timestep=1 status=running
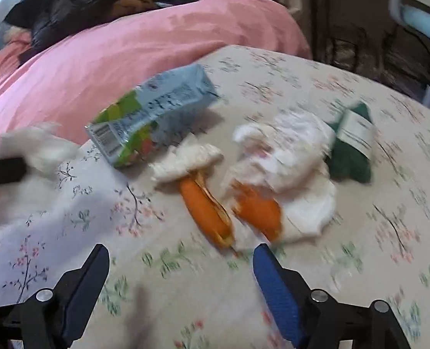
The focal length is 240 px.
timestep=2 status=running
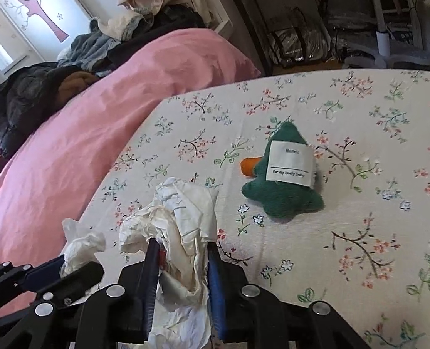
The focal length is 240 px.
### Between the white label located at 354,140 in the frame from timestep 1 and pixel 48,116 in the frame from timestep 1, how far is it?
approx. 32.3 cm

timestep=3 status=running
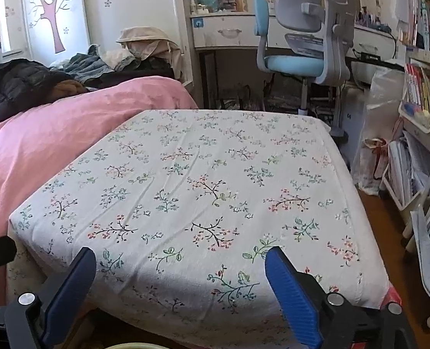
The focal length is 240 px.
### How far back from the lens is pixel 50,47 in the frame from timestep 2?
approx. 111.6 cm

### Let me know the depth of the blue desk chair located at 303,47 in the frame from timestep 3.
approx. 82.5 cm

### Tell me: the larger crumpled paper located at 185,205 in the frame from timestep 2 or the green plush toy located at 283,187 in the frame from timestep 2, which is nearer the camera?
the larger crumpled paper

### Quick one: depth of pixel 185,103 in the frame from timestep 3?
approx. 88.0 cm

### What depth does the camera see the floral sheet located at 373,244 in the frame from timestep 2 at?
approx. 12.9 cm

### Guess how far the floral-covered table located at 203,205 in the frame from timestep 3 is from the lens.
approx. 29.0 cm

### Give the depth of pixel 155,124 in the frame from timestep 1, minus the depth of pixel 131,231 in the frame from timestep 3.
-5.9 cm

